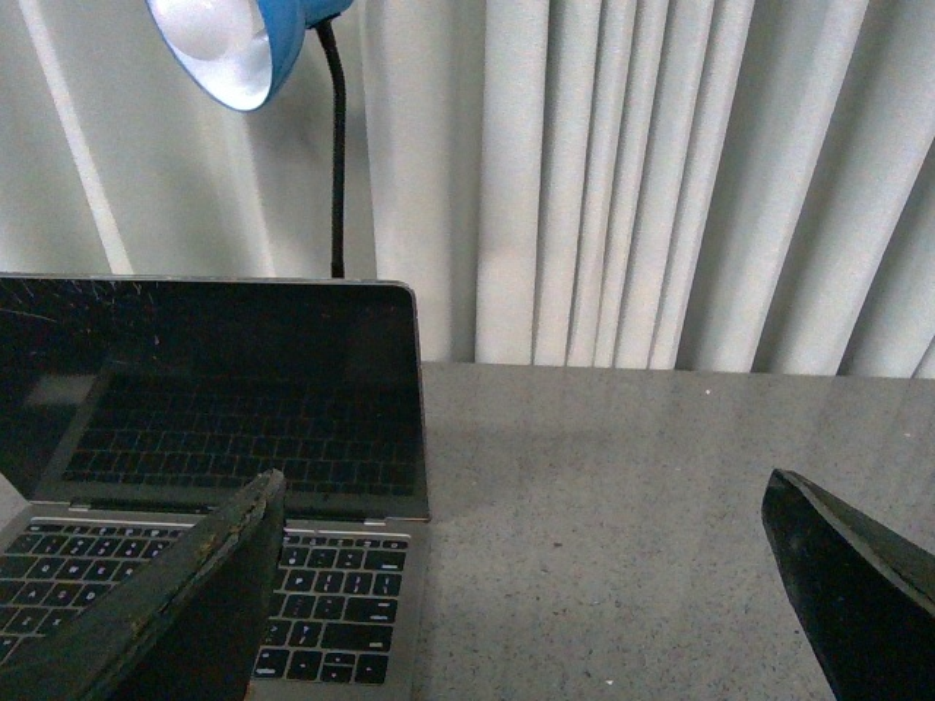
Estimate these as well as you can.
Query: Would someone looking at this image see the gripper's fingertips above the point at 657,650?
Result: Yes
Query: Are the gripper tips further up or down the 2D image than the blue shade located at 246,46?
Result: Down
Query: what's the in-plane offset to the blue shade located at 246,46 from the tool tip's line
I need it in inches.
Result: 5.6 inches to the left, 2.3 inches up
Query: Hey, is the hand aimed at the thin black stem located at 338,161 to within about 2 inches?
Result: No
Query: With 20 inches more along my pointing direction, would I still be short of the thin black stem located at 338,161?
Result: No
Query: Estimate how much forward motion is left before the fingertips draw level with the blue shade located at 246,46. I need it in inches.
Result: 12.4 inches
